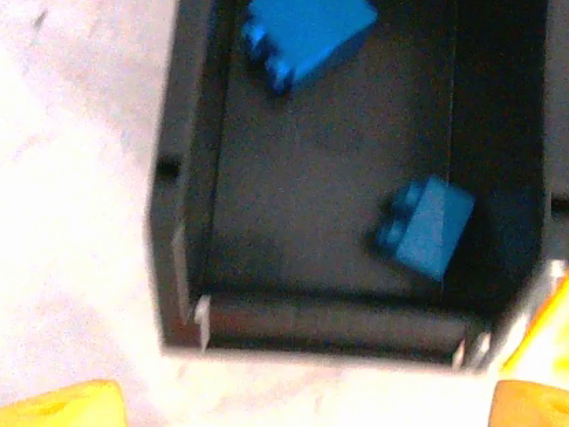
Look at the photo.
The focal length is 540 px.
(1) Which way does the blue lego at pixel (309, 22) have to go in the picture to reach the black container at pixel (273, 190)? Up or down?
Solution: Down
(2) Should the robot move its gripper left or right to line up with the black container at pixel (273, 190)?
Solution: Left
